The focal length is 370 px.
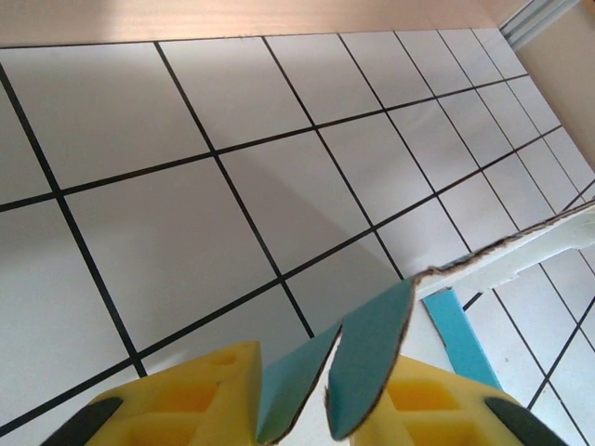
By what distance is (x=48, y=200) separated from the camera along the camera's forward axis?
199mm

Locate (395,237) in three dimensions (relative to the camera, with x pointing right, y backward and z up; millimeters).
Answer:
(85, -315, -11)

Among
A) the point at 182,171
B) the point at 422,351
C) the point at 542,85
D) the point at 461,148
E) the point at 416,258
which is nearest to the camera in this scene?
the point at 182,171

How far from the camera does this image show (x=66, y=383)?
0.571 feet

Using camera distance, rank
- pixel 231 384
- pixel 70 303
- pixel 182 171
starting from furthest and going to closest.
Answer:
pixel 182 171, pixel 70 303, pixel 231 384

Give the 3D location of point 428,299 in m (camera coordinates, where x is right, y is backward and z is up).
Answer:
(0.107, -0.295, -0.060)

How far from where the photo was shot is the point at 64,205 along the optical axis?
202mm

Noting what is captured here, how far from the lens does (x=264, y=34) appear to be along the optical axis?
12.88 inches

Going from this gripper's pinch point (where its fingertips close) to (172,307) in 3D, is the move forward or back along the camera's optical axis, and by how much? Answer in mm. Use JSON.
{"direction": "forward", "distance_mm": 116}

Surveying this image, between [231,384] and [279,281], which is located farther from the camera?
[279,281]

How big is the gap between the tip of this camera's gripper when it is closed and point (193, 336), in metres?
0.133

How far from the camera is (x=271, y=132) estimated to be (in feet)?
0.957

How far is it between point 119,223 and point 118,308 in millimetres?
49

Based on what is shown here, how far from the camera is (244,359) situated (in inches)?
3.12

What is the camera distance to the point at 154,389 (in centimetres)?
6.7

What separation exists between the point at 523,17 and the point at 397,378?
2.415 ft

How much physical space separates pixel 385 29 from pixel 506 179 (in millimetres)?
230

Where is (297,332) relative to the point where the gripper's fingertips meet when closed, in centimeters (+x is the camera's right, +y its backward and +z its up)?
(-0.1, -14.6, -3.6)

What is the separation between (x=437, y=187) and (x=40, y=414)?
352 mm

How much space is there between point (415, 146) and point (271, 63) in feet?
0.545

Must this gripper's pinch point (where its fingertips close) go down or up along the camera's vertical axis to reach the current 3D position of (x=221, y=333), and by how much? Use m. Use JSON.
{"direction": "down", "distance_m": 0.030}

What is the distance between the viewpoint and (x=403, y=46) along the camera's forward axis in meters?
0.441

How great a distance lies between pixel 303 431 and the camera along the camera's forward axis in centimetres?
21.8

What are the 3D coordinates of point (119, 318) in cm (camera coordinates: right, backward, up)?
(-9.4, -19.5, -5.0)

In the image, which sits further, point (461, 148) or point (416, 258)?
point (461, 148)

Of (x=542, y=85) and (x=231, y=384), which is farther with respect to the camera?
(x=542, y=85)

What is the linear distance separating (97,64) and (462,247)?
1.110ft
